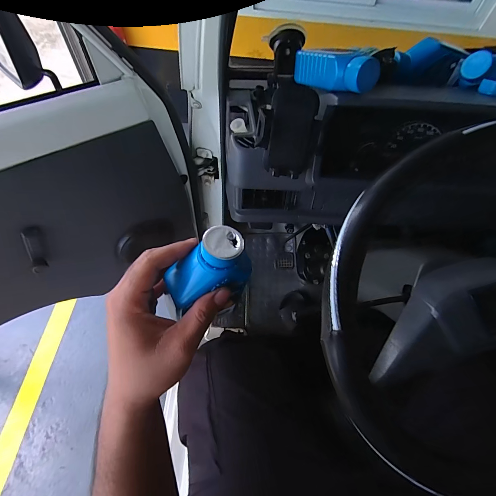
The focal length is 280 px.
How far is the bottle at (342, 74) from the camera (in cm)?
39.6
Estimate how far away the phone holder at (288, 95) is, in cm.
42.9
